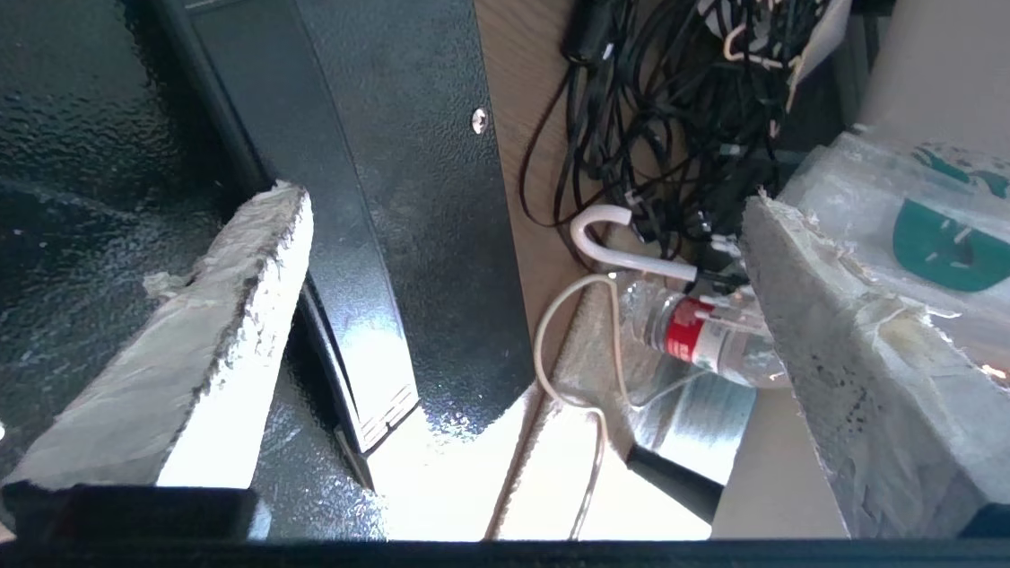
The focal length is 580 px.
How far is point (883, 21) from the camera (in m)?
0.709
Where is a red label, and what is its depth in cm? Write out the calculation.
Location: (684, 328)
Edge pixels: (675, 356), (696, 299)
Apparent size = √((696 - 675)² + (356 - 299)²) = 61 px
Physical size ≈ 6.0 cm
Distance = focal length × physical size / apparent size = 580 × 6.0 / 61 = 57.0 cm
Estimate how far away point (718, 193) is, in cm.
54.4
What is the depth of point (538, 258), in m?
0.477
